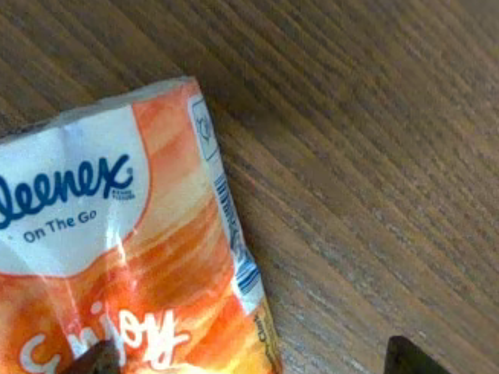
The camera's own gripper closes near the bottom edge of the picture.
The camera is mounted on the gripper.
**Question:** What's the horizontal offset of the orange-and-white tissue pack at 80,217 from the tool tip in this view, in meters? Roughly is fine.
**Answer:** Left by 0.03 meters

